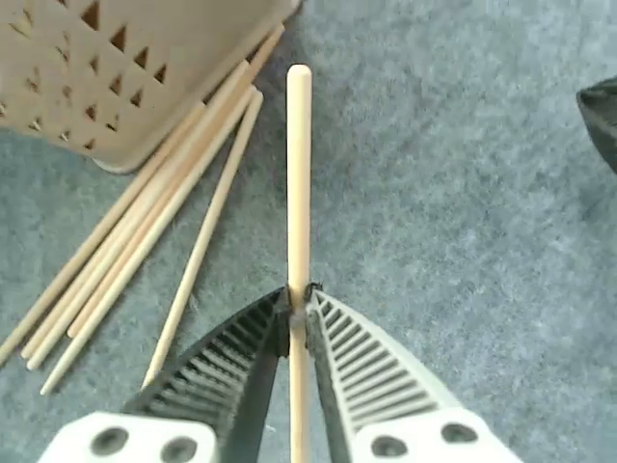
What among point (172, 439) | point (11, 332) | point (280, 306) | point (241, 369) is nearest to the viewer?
point (172, 439)

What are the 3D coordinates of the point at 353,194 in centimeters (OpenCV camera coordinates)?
(2.2, -1.7, 21.1)

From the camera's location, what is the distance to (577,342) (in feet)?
0.618

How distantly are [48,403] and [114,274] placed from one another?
3.15 inches

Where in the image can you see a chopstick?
[299,175]

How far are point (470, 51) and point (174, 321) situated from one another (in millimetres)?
194

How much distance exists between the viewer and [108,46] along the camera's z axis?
15.8 centimetres

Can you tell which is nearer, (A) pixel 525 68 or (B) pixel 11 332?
(A) pixel 525 68

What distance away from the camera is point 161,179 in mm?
224

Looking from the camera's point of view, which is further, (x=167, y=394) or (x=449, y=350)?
(x=449, y=350)

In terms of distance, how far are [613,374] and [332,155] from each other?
156 mm

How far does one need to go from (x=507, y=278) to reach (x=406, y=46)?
0.118 m

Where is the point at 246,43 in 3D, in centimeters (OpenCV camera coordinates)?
(-3.0, -8.9, 20.9)

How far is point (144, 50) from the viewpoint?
0.171 metres

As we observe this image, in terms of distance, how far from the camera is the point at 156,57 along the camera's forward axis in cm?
17.8

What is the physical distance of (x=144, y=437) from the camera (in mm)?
72

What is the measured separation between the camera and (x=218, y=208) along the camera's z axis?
21.9 centimetres

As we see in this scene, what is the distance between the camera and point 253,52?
21.7 centimetres
